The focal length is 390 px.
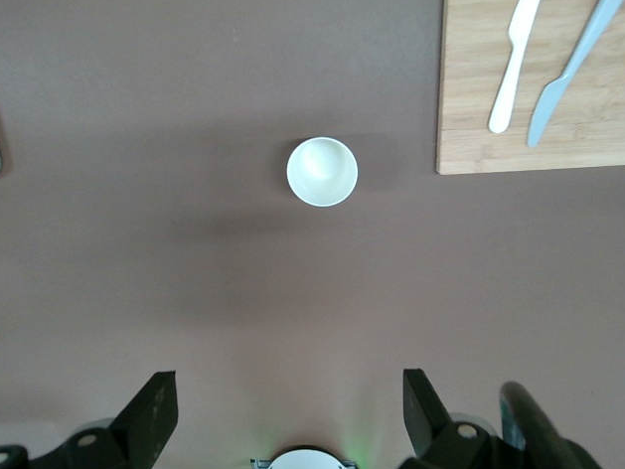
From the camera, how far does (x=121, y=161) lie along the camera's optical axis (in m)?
0.500

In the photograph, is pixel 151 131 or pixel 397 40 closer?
pixel 397 40

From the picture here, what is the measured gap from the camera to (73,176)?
1.672 ft

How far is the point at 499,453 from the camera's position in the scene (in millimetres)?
100

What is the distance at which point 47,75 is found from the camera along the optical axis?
0.465 m

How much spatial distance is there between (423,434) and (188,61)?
1.532ft

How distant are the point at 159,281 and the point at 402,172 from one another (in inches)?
14.88

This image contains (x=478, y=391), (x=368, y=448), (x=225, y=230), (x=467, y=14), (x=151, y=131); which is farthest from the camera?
(x=368, y=448)

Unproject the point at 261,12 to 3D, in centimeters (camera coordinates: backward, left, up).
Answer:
(-43.4, 5.7, 25.2)

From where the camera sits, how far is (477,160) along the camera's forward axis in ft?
1.567

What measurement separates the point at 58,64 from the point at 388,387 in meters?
0.644

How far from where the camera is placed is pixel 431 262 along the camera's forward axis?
54.0 cm

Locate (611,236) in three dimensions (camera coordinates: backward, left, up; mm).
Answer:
(-517, -408, -3)

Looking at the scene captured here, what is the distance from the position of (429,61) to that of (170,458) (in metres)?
0.769

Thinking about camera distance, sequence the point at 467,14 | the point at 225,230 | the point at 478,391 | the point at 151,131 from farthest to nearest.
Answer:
the point at 478,391
the point at 225,230
the point at 151,131
the point at 467,14

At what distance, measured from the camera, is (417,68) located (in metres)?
0.450

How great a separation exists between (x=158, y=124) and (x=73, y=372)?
442 mm

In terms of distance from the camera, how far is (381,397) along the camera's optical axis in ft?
2.065

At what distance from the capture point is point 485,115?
1.503 feet

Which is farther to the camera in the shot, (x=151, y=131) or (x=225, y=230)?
(x=225, y=230)

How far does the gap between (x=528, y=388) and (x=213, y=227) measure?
55.7cm

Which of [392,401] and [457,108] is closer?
[457,108]

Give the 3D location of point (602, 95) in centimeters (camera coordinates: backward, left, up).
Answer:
(-44.6, -34.1, 16.3)
